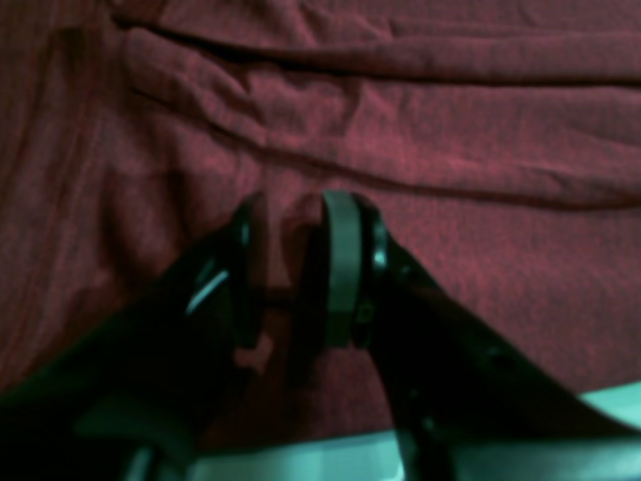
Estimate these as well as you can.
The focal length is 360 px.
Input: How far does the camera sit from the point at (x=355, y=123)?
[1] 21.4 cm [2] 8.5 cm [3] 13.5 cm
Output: 3
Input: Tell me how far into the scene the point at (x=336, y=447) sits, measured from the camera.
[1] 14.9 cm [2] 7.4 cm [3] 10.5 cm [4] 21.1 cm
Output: 3
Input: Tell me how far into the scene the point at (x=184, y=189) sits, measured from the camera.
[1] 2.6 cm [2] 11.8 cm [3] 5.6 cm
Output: 2
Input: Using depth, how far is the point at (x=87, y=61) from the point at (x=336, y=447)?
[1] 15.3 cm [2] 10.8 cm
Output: 1
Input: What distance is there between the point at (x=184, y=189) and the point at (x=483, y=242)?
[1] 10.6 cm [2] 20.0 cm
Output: 1
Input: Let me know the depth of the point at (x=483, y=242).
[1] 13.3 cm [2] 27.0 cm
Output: 1
